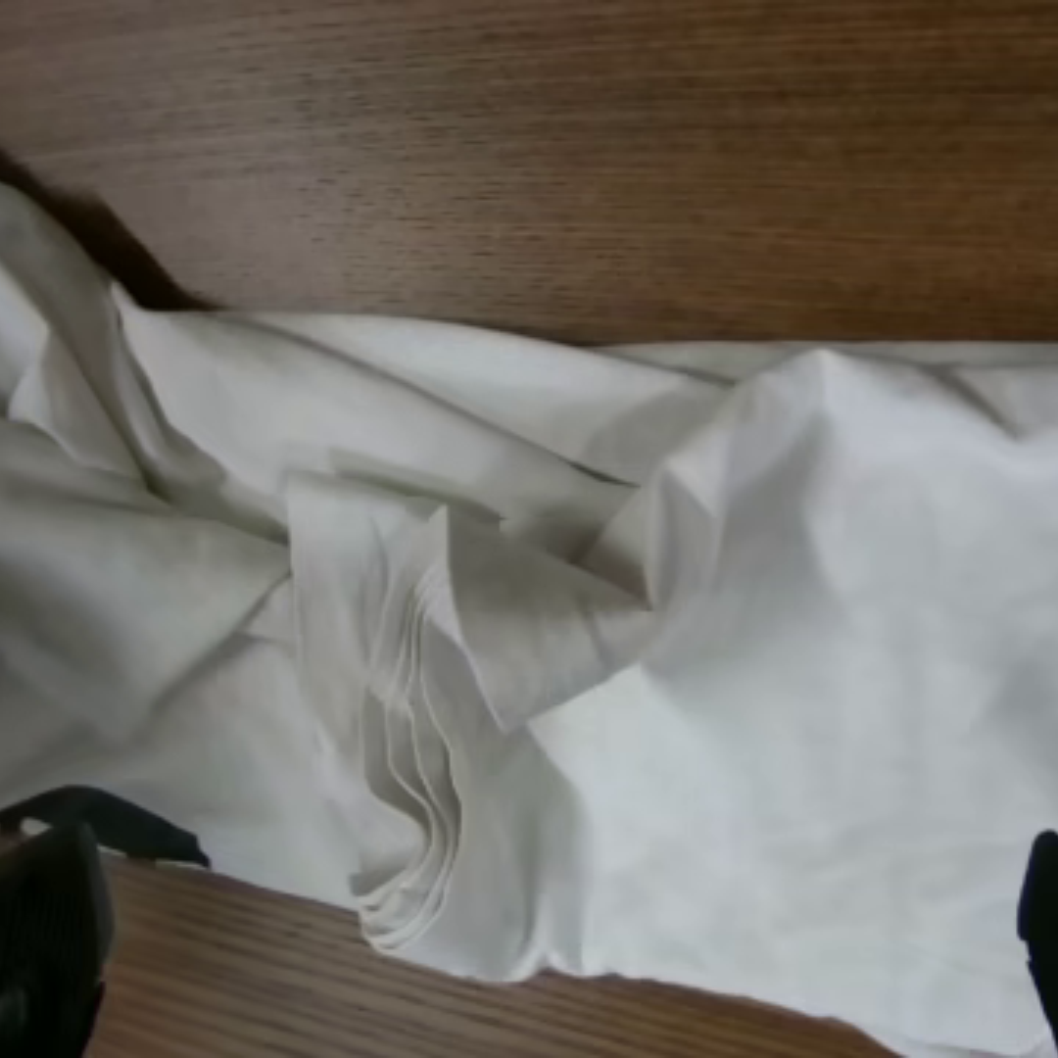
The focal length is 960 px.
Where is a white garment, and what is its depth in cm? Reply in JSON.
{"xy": [780, 618], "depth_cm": 21.4}
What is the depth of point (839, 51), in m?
0.209
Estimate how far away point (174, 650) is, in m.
0.272
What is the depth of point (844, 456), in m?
0.202
